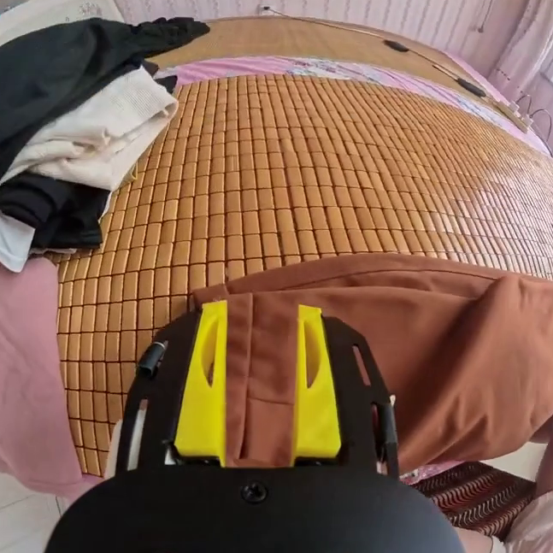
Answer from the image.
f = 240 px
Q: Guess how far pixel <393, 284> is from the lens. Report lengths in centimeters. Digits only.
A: 28.4
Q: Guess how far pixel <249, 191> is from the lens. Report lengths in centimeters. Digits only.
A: 36.0
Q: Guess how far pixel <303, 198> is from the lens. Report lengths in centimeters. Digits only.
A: 36.0
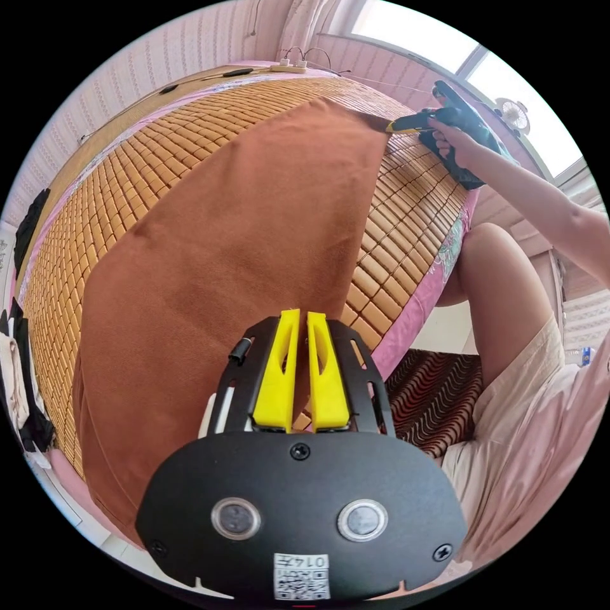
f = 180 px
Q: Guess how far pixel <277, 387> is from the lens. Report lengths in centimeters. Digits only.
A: 7.2
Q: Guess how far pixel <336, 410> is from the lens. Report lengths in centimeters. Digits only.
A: 6.4
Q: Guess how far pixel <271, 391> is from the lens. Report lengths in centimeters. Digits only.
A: 7.0
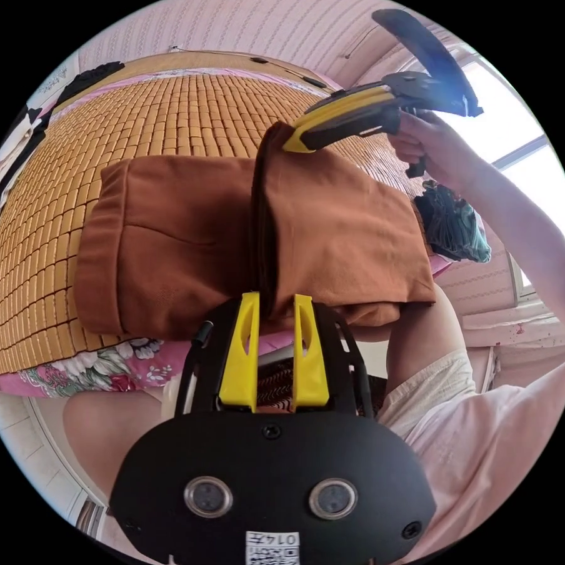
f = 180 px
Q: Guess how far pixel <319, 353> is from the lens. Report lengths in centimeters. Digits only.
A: 7.8
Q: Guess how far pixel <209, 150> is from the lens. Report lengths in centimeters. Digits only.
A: 24.1
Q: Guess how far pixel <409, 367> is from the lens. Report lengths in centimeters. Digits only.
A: 26.8
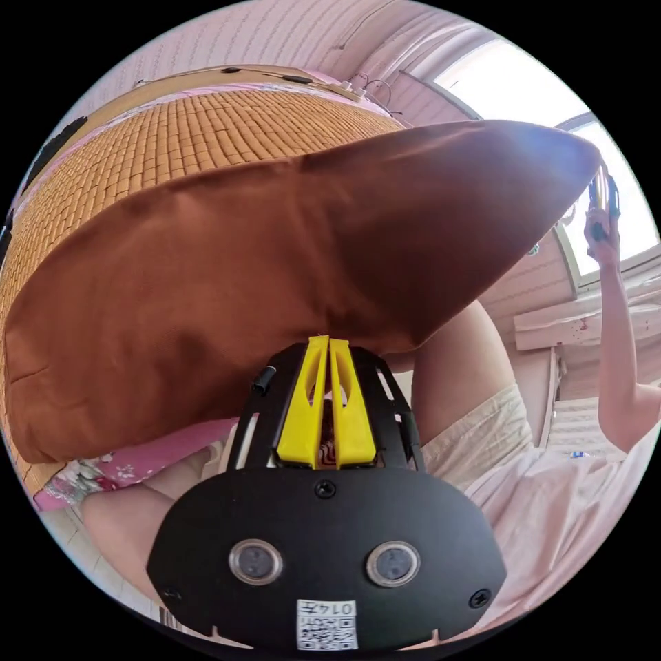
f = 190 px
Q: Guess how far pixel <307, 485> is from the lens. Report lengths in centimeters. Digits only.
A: 4.6
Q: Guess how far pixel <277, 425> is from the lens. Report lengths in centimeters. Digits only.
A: 6.8
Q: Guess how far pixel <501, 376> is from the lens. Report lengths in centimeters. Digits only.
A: 23.3
